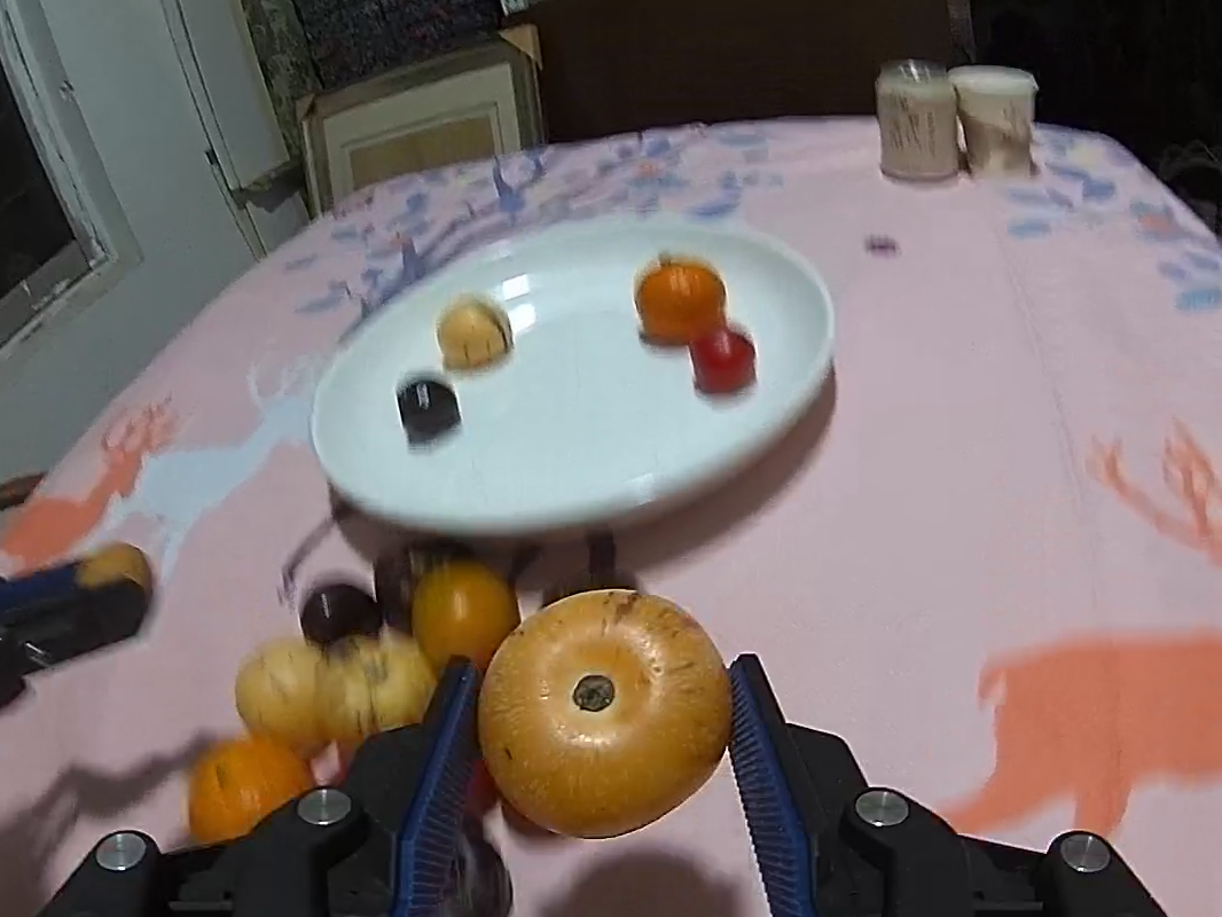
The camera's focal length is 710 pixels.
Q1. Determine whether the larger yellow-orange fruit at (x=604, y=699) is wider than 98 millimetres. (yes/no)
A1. No.

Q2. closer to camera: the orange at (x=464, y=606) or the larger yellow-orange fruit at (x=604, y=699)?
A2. The larger yellow-orange fruit.

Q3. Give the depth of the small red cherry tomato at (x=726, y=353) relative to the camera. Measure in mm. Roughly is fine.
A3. ~303 millimetres.

